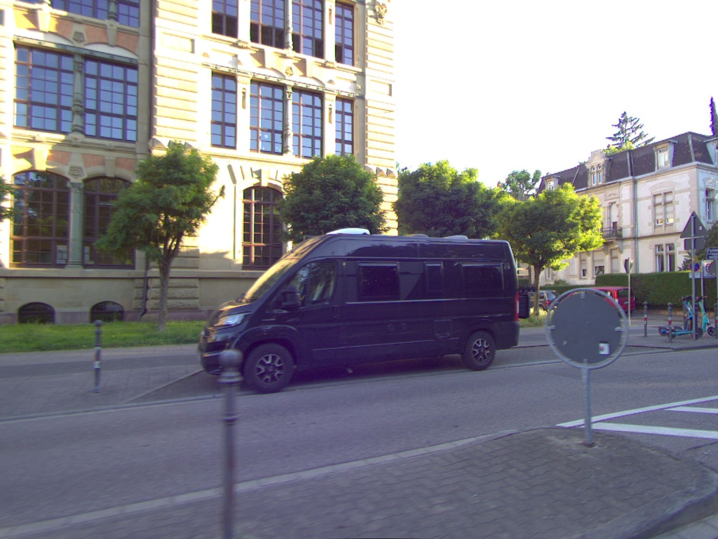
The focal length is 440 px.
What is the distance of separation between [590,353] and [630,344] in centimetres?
907

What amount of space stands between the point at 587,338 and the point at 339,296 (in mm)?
4235

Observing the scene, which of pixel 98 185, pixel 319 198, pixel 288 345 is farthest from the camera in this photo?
pixel 98 185

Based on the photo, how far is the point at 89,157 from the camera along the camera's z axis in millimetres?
17711

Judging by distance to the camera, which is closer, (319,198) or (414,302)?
(414,302)

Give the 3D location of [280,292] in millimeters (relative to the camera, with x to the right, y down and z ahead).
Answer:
(-1178, 331, 6767)

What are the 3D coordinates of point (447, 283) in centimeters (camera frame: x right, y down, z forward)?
(165, 24, 811)

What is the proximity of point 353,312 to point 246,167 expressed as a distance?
44.6 ft

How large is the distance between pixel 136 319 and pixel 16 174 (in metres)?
7.27

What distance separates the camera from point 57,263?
1749 centimetres

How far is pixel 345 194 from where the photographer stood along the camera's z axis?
14.0 m

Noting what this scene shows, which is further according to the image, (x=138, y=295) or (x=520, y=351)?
(x=138, y=295)

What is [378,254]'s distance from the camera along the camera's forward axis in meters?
7.55

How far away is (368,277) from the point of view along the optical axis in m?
9.50

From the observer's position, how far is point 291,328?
691 cm

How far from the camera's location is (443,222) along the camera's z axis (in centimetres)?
1603

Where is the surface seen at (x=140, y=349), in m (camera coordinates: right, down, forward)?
(-5.06, 1.78, 10.59)

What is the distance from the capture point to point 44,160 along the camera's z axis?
674 inches

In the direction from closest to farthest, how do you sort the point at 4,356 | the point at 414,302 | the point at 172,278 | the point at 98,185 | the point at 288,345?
the point at 288,345 → the point at 414,302 → the point at 4,356 → the point at 172,278 → the point at 98,185

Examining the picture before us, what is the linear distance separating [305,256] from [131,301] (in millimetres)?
13463

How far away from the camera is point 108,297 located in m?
17.7

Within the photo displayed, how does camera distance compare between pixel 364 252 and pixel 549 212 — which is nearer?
pixel 364 252

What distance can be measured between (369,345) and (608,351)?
4378 mm
